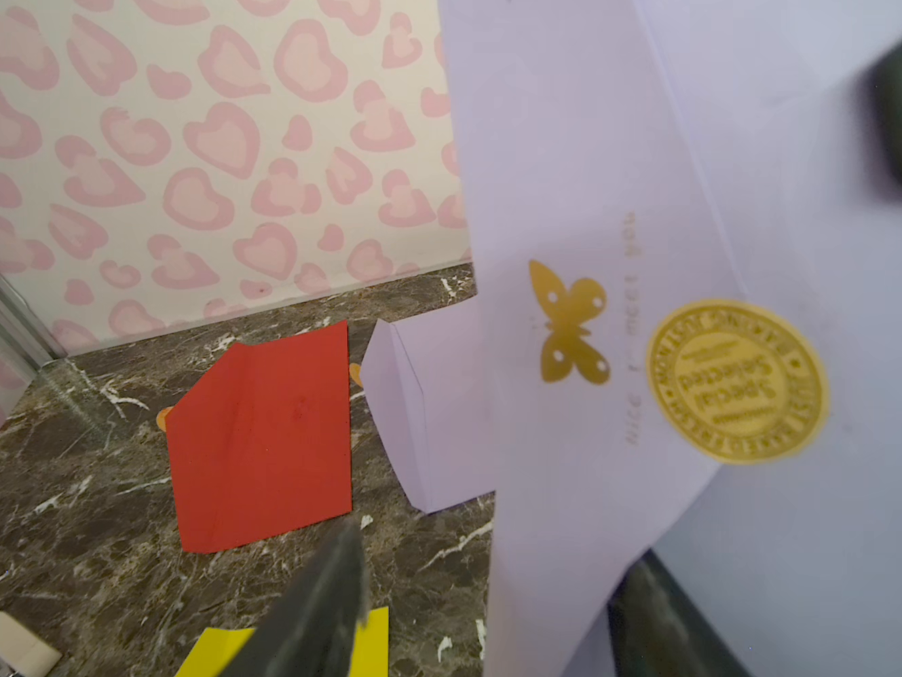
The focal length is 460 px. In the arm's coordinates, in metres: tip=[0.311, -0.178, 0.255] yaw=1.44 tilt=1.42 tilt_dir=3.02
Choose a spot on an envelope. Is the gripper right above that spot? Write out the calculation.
Envelope: pixel (423, 373)
Spot straight below the gripper: below the picture
Gap right in the picture ~ -0.068 m
Gap up in the picture ~ 0.279 m
Picture right, in the arm's axes = (cos(yaw), sin(yaw)) = (cos(1.44), sin(1.44)) = (0.130, 0.991)
Picture up, in the arm's axes = (-sin(yaw), cos(yaw)) = (-0.991, 0.130)
Move = gap right * picture right + gap up * picture up = -0.068 * (0.130, 0.991) + 0.279 * (-0.991, 0.130) = (-0.285, -0.031) m
Target = tip + move = (0.311, -0.178) + (-0.285, -0.031) = (0.026, -0.209) m
Length of the move = sqrt((-0.285)**2 + (-0.031)**2) = 0.287 m
Lined up (within 0.02 m)? 0.287 >= 0.02, so no
